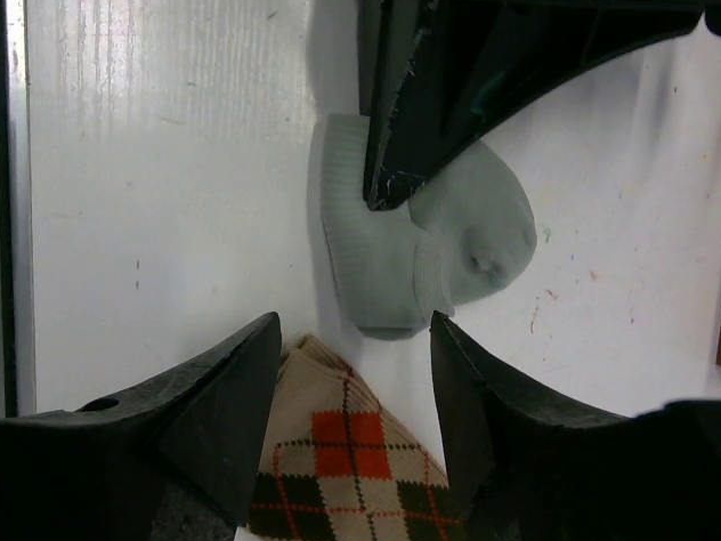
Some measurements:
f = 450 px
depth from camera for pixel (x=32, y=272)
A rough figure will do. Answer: About 16 cm from the camera.
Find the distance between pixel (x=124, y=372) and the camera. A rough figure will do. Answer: Somewhere near 17 cm.
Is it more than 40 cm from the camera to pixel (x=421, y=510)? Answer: No.
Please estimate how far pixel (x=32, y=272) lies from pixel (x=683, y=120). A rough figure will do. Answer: approx 31 cm
